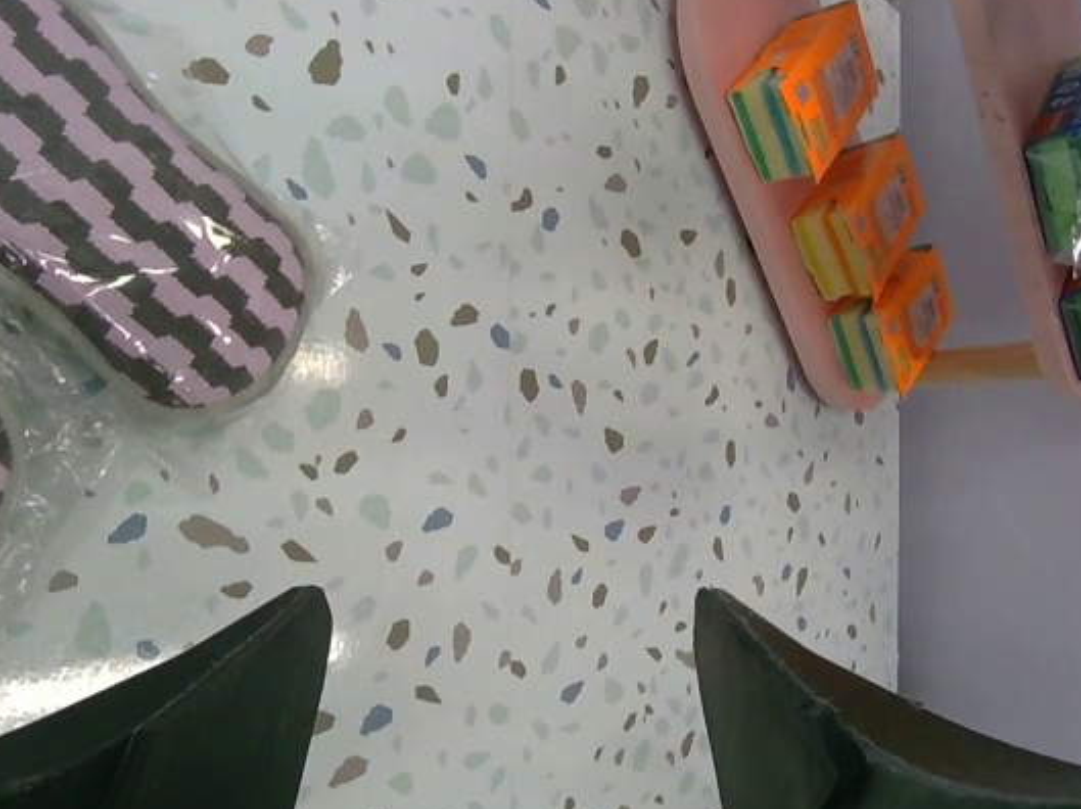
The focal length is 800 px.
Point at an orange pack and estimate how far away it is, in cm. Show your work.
Location: (822, 62)
Endpoints: (792, 22), (857, 123)
Span in the image = √((857 − 792)² + (123 − 22)²) = 120 px
True span ≈ 8.5 cm
Depth = focal length × true span ÷ span in the image = 800 × 8.5 ÷ 120 = 56.7 cm
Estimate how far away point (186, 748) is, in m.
0.089
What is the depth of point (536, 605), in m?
0.461
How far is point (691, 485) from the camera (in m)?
0.560
